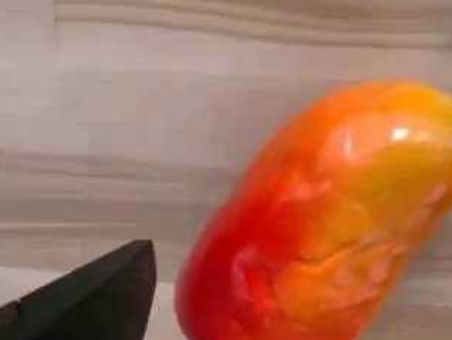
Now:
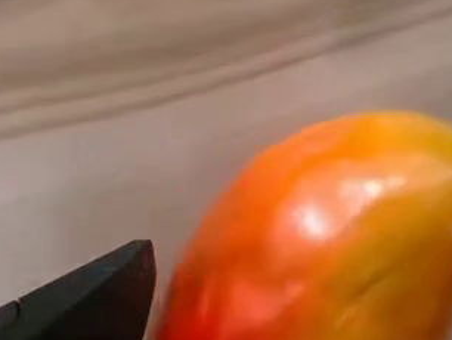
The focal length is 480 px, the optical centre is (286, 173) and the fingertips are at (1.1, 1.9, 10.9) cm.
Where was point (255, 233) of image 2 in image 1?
[312, 144]
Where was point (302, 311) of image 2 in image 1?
[326, 199]
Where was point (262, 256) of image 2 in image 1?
[312, 160]
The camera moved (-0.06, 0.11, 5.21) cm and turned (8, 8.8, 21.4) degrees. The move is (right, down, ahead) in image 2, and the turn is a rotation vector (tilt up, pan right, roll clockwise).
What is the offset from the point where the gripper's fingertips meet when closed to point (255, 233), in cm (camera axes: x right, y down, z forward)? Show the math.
In image 1: (312, 144)
Lens distortion: small
Without the rotation = (312, 144) rotated by (-8, -8.8, -21.4) degrees = (240, 216)
Parallax in y = 216 - 233 = -17 px
Pixels from centre = 216 - 173 = 43 px
Depth = (focal length * move down - pixels from centre * move ahead) / parallax = (480 * 0.11 - 43 * 5.21) / (-17) = (52.8 - 224.03) / (-17) = -171.23 / (-17) = 10.1 cm
Right of the camera = (x - centre x) * depth / focal length = (255 - 286) * 10.1 / 480 = -0.7 cm
Down from the camera = (y - centre y) * depth / focal length = (233 - 173) * 10.1 / 480 = 1.3 cm
Offset = (right, down, depth) - fingertips = (-0.7, 1.3, 10.1) - (1.1, 1.9, 10.9) = (-1.8, -0.6, -0.8) cm
If I closed now, would that point be between the fingertips? yes
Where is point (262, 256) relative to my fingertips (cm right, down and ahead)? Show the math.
In image 1: (312, 160)
Lens distortion: small
Without the rotation = (312, 160) rotated by (-8, -8.8, -21.4) degrees = (246, 231)
Parallax in y = 231 - 256 = -25 px
Pixels from centre = 231 - 173 = 58 px
Depth = (focal length * move down - pixels from centre * move ahead) / parallax = (480 * 0.11 - 58 * 5.21) / (-25) = (52.8 - 302.18) / (-25) = -249.38 / (-25) = 10.0 cm
Right of the camera = (x - centre x) * depth / focal length = (262 - 286) * 10.0 / 480 = -0.5 cm
Down from the camera = (y - centre y) * depth / focal length = (256 - 173) * 10.0 / 480 = 1.7 cm
Offset = (right, down, depth) - fingertips = (-0.5, 1.7, 10.0) - (1.1, 1.9, 10.9) = (-1.6, -0.2, -0.9) cm
If I closed now, would that point be between the fingertips? yes
